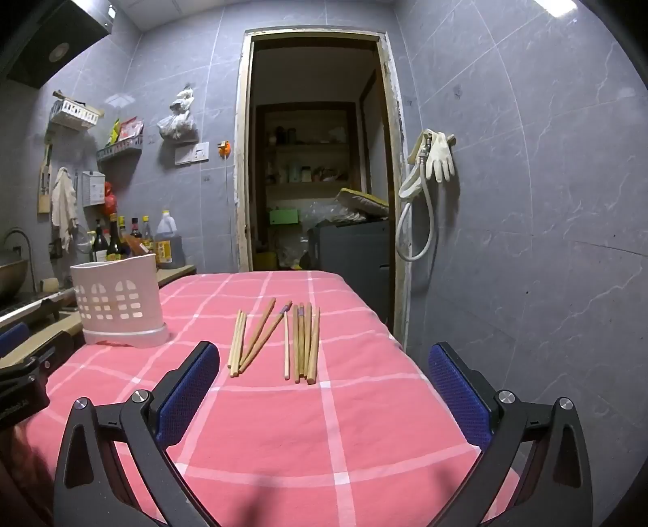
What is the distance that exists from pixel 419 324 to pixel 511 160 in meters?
0.870

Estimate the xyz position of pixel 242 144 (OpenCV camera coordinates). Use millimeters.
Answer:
(-347, -553, 955)

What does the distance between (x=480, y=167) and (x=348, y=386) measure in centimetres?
78.7

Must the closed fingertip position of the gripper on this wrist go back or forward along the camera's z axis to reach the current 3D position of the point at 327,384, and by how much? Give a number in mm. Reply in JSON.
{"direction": "forward", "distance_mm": 91}

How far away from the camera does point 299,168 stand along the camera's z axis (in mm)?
2222

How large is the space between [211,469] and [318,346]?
203 mm

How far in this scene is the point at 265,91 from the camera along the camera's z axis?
1.901 meters

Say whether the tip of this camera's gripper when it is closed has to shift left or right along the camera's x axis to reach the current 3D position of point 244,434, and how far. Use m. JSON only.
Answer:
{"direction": "left", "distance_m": 0.059}

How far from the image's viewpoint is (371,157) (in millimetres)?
1914

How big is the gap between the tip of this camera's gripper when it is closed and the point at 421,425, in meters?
0.117

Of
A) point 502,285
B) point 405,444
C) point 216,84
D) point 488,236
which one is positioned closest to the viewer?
point 405,444

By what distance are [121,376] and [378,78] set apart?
4.978ft

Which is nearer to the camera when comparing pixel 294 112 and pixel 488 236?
pixel 488 236

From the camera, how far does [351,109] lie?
6.752ft

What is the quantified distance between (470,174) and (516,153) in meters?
0.234

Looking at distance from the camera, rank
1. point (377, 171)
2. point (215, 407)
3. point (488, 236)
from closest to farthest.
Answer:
point (215, 407), point (488, 236), point (377, 171)

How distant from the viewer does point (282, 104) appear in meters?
2.030

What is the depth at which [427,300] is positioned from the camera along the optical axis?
1.113m

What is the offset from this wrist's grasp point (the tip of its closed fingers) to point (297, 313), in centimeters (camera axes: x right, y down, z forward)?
(-4.2, 3.5, 28.0)

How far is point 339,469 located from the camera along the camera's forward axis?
0.408ft

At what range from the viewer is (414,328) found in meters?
1.151

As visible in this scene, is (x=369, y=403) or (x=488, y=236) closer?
(x=369, y=403)

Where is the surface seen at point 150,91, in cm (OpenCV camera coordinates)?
(-90.4, -94.5, 81.6)

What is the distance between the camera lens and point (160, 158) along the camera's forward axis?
2.973 feet

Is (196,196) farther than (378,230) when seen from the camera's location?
No

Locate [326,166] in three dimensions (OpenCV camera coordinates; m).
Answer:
(0.044, -0.997, 2.241)

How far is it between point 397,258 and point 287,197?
1463 millimetres
